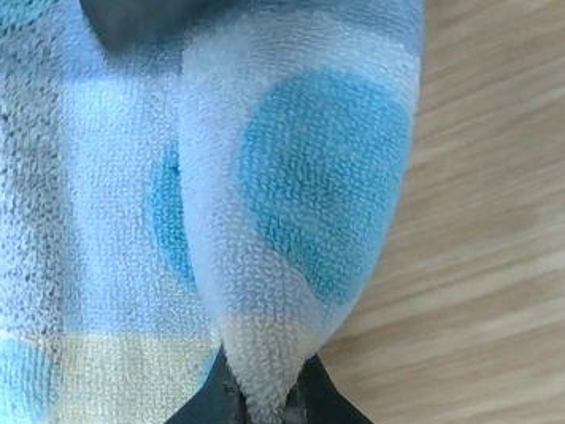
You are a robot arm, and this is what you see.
Point <42, 223> is how far from the camera?
A) 27.3 cm B) 15.8 cm
B) 15.8 cm
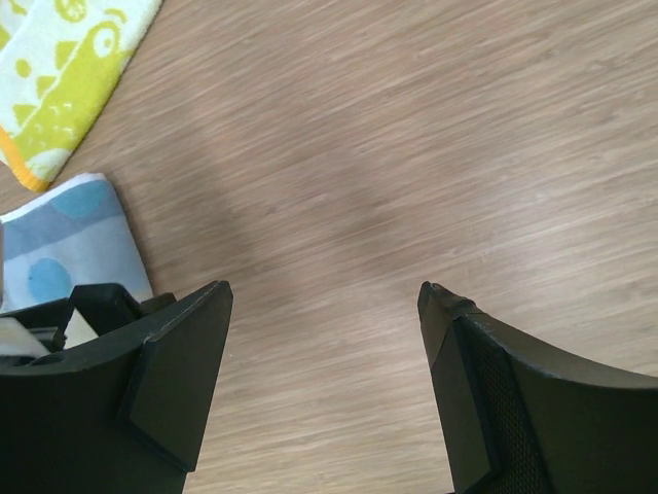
Point <4, 125> is how far from the camera?
A) 7.3 cm B) 15.9 cm C) 34.7 cm D) 75.9 cm
C) 34.7 cm
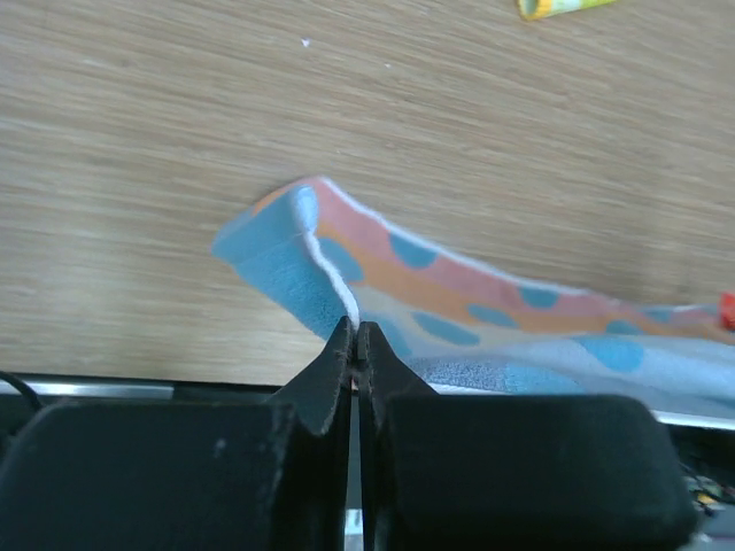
Point <418, 17> is how far from the camera?
A) 17.7 cm B) 35.7 cm C) 72.1 cm
B) 35.7 cm
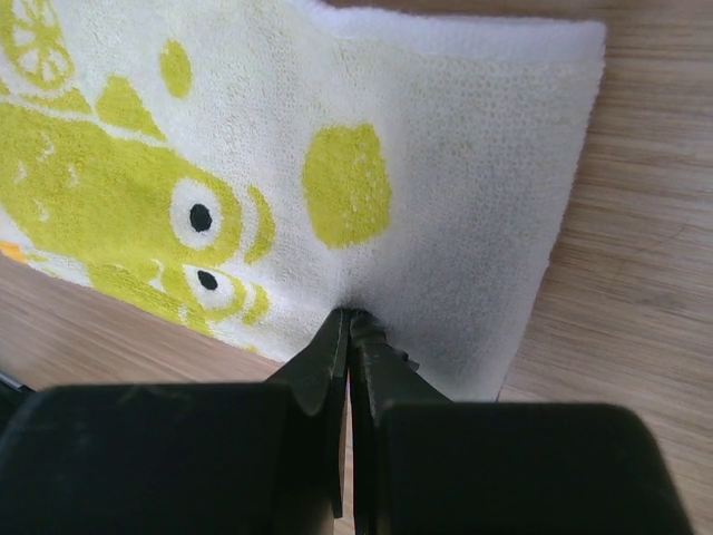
Point <331, 356> is how far from the camera?
A) 1.5 cm B) 5.3 cm C) 2.8 cm D) 9.9 cm
D) 9.9 cm
